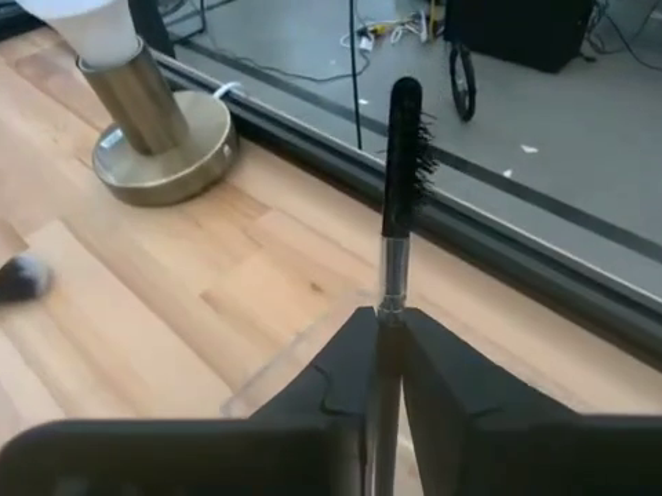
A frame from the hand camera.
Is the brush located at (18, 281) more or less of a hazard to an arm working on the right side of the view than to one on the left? Less.
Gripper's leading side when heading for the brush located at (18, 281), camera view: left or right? Left.
